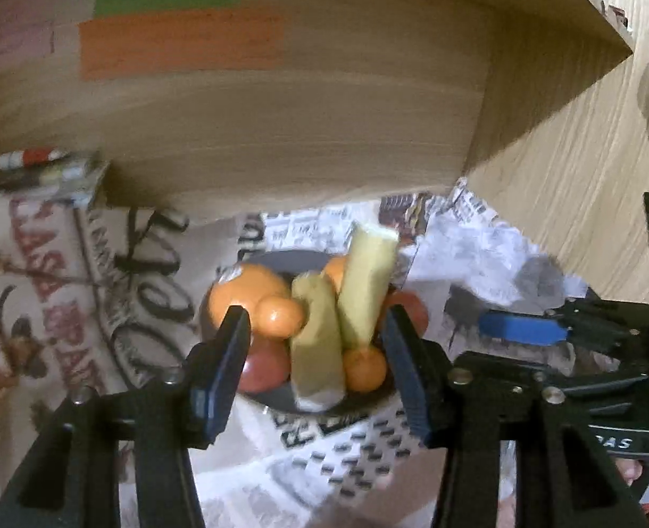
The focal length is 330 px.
Which lies at the greater depth: point (589, 181) or point (371, 198)?
Options: point (371, 198) | point (589, 181)
point (371, 198)
Work out how far point (581, 286) is from point (589, 181).
Options: 9.2 centimeters | 13.2 centimeters
13.2 centimeters
Distance from point (319, 200) to point (291, 238)?
Options: 17.7 centimeters | 6.1 centimeters | 10.4 centimeters
6.1 centimeters
How far from the camera would you say point (398, 65) is?
Options: 33.0 centimeters | 21.5 centimeters | 50.5 centimeters
33.0 centimeters
Report the point-to-point distance between point (398, 65) and point (409, 378).
Options: 36.6 centimeters | 24.8 centimeters
36.6 centimeters
What's the distance from my viewpoint to point (319, 200)?
Options: 20.6 centimeters | 41.4 centimeters | 29.2 centimeters | 14.5 centimeters
41.4 centimeters
Which is at less depth: point (409, 378) or point (581, 286)?
Options: point (581, 286) | point (409, 378)
point (409, 378)
